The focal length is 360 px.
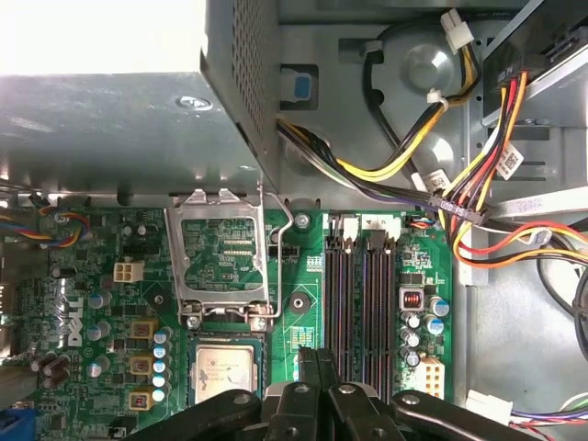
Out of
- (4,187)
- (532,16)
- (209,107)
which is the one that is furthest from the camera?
(4,187)

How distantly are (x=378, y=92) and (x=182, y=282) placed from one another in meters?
0.149

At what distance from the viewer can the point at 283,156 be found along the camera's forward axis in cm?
20.3

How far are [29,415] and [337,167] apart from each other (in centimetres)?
20.8

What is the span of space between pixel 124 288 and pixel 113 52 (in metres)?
0.166

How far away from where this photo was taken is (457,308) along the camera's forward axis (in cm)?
19.7

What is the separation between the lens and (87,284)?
0.643 ft

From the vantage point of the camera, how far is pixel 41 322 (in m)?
0.196

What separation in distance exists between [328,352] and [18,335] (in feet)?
0.565

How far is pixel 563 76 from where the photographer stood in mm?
135

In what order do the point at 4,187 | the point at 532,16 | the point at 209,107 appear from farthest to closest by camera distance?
the point at 4,187, the point at 532,16, the point at 209,107

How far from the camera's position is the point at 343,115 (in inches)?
8.04

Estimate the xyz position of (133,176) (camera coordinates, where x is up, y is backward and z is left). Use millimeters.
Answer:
(20, -148, 66)

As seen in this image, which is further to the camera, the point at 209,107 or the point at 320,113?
the point at 320,113

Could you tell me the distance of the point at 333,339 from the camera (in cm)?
18.5

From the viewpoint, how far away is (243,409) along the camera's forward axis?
95mm

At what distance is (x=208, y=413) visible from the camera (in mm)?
92

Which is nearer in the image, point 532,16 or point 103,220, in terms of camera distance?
point 532,16

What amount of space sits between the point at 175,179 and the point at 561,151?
0.199 m

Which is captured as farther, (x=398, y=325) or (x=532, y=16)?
(x=398, y=325)

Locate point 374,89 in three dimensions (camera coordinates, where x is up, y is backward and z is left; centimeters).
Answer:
(7.7, -20.4, -4.5)

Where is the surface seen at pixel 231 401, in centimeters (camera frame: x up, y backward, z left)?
(-4.8, -9.8, 1.7)

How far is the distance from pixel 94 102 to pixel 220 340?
14.7cm
